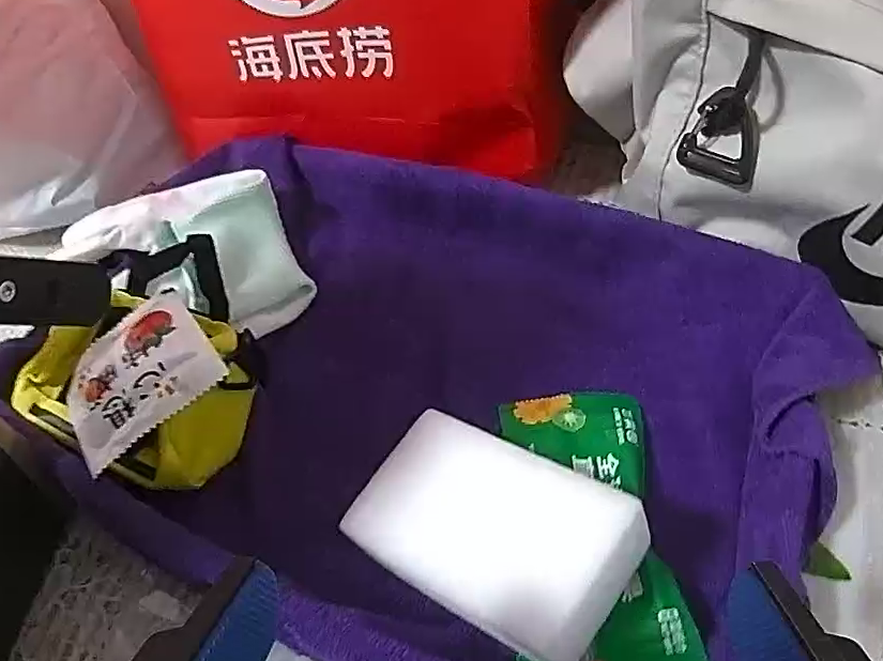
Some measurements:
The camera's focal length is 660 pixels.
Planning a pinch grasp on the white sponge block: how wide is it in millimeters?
51 millimetres.
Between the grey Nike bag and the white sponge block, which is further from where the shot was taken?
The grey Nike bag.
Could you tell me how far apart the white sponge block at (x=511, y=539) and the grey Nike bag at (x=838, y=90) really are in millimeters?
199 millimetres.
